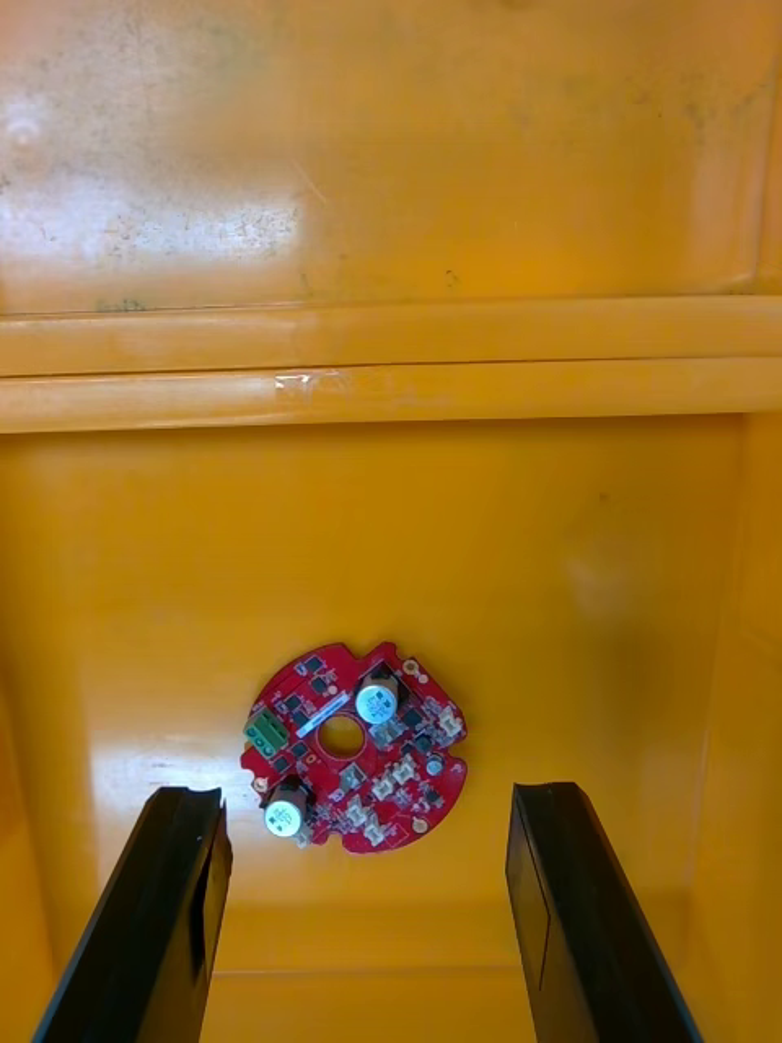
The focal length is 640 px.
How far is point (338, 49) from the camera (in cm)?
20.9
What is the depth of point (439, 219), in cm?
22.2
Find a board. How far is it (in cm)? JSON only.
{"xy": [354, 745], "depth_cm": 26.5}
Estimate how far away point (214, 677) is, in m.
0.265
